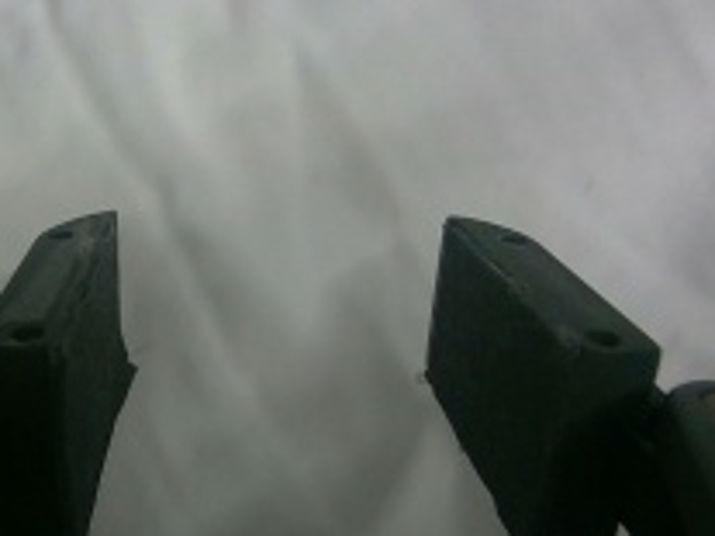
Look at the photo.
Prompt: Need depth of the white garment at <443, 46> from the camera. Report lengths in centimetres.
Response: About 16.7 cm.

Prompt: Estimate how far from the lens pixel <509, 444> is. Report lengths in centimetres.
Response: Estimated at 8.8 cm.

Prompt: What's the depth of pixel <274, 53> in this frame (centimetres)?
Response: Its depth is about 15.7 cm.

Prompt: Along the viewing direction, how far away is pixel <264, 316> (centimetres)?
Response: About 13.4 cm from the camera.

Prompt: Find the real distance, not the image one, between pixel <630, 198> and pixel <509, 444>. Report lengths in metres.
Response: Just about 0.090 m.

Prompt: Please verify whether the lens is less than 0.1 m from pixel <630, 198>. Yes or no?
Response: No.

